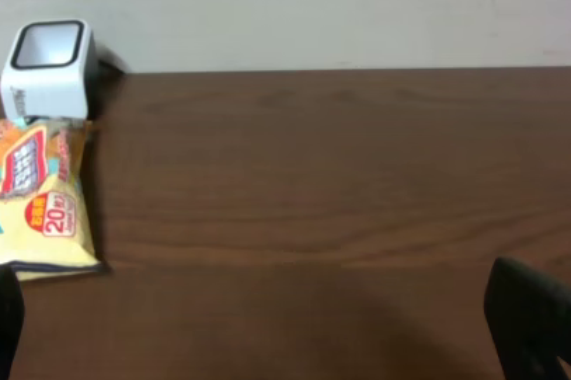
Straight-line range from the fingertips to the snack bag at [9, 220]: 258 millimeters.
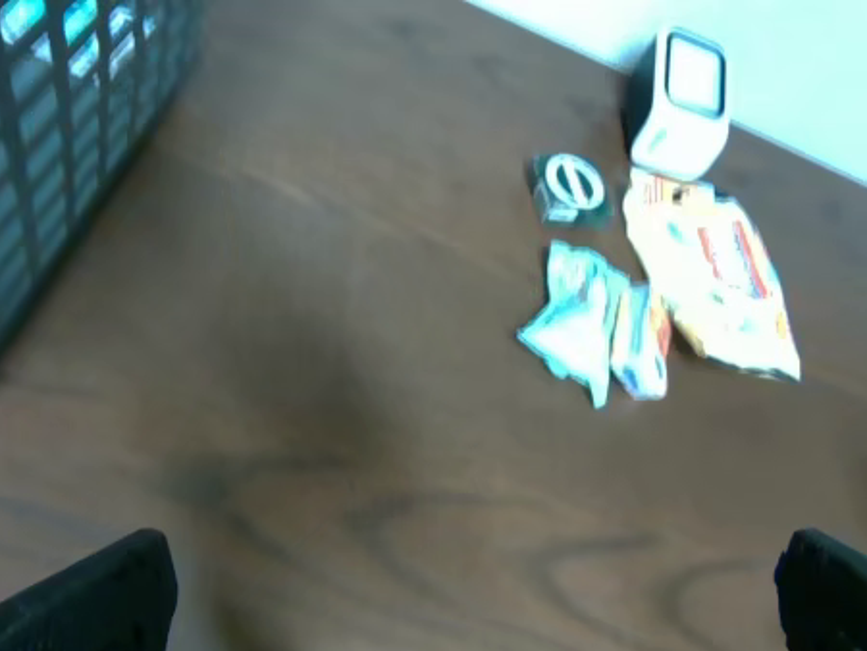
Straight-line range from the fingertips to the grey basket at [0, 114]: 235 millimeters.
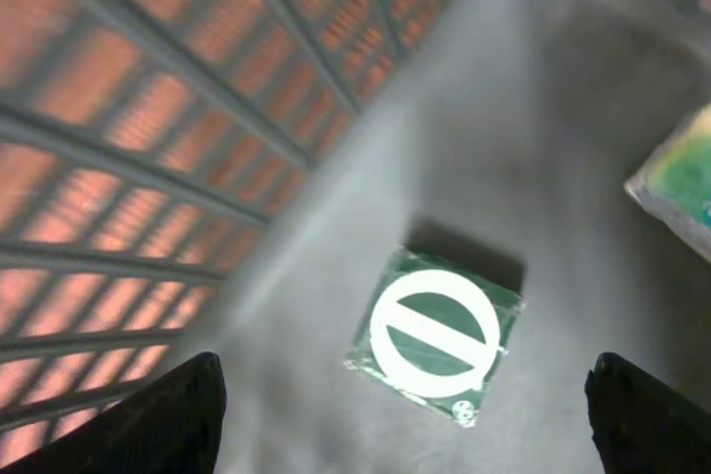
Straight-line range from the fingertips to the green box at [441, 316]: 114 millimeters.
